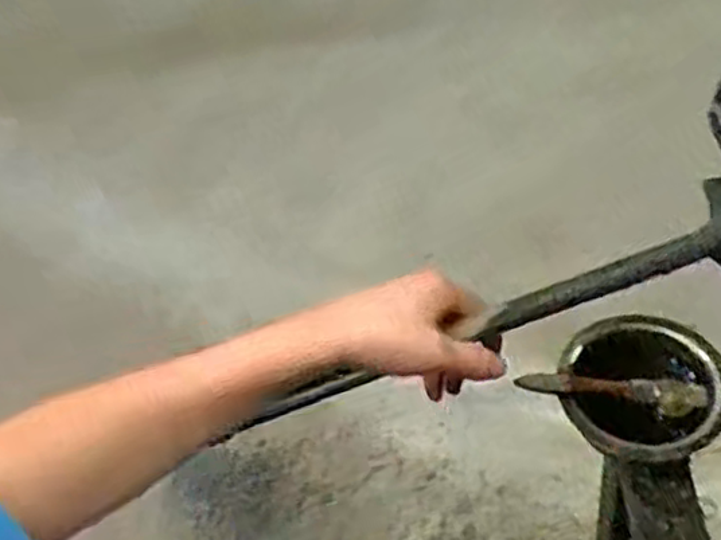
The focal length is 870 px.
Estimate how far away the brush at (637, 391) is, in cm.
68.1
